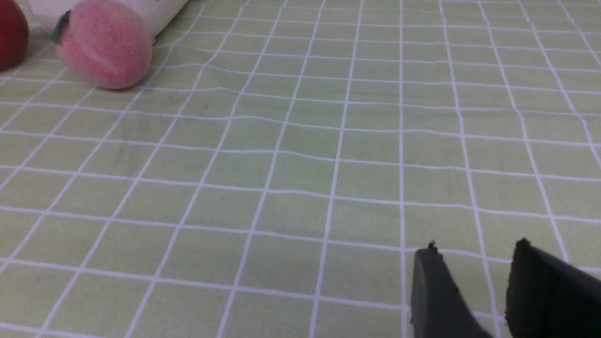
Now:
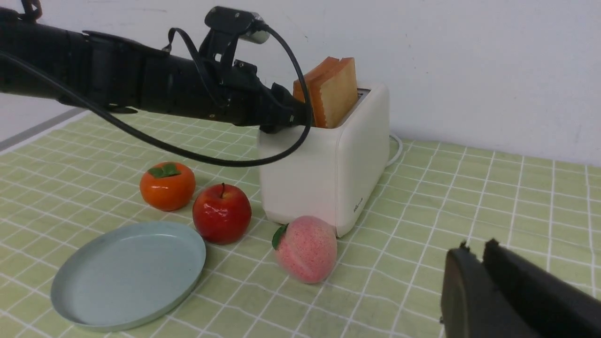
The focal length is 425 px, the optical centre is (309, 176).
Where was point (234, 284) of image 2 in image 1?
[12, 108]
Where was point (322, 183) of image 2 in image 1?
out of view
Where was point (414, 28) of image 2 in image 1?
out of view
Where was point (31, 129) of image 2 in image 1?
out of view
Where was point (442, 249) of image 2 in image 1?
[287, 37]
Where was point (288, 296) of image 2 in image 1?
[91, 108]
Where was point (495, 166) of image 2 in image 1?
out of view
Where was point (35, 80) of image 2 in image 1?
moved
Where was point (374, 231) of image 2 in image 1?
[206, 32]
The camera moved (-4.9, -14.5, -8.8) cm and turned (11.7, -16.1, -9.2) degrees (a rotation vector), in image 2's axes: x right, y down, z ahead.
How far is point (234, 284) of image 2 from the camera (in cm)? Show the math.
In image 1: (12, 108)
Lens distortion: small
Without the rotation = (12, 108) rotated by (-11.7, 16.1, 9.2) degrees = (173, 168)
Parallax in y = 168 − 284 = -116 px
Pixels from centre = 168 − 176 = -8 px
Depth = (focal length × move down − pixels from centre × move ahead) / parallax = (425 × (-14.5) − (-8) × (-8.8)) / (-116) = (-6162.5 − 70.4) / (-116) = -6232.9 / (-116) = 53.7 cm
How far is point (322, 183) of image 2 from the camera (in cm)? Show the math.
In image 1: out of view, so can't triangulate
Estimated depth ≈ 54.1 cm
